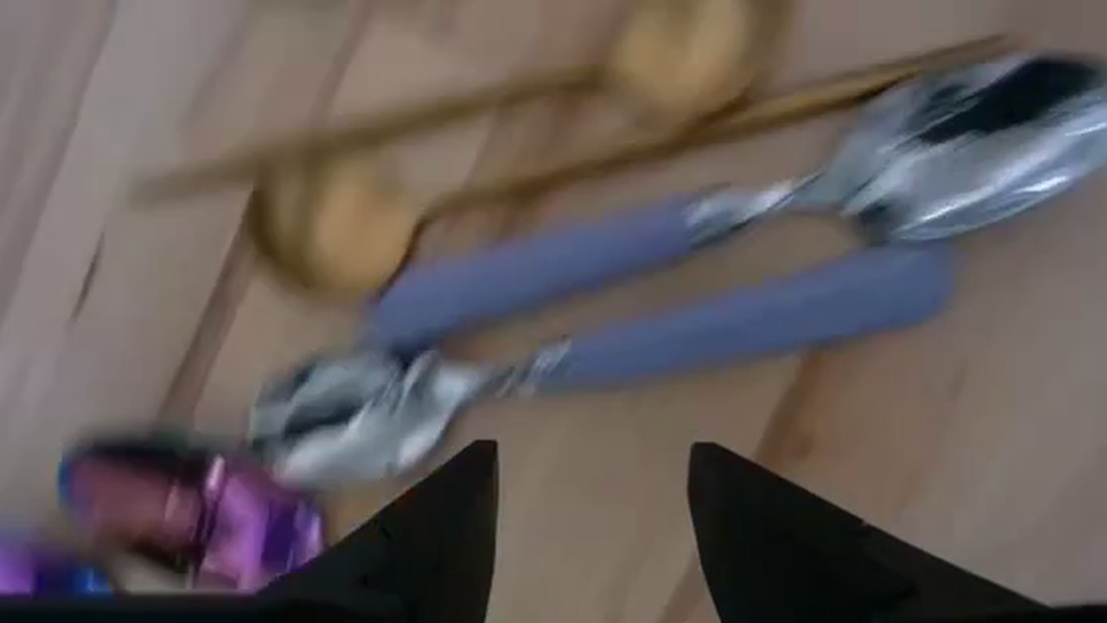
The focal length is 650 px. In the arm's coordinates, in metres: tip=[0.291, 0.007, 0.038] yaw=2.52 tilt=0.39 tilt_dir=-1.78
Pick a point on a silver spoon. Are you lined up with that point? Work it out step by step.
Silver spoon: pixel (980, 138)
Where the gripper would land: (620, 442)
Gap right in the image ~ 0.075 m
Gap up in the image ~ 0.066 m
Image right, in the arm's axes = (cos(yaw), sin(yaw)) = (cos(2.52), sin(2.52)) = (-0.813, 0.582)
Image up, in the arm's axes = (-sin(yaw), cos(yaw)) = (-0.582, -0.813)
Move = gap right * image right + gap up * image up = 0.075 * (-0.813, 0.582) + 0.066 * (-0.582, -0.813) = (-0.099, -0.010) m
Goal = tip + move = (0.291, 0.007) + (-0.099, -0.010) = (0.192, -0.003) m
Distance to move = sqrt((-0.099)**2 + (-0.010)**2) = 0.100 m
Lined up (within 0.02 m)? 0.100 >= 0.02, so no
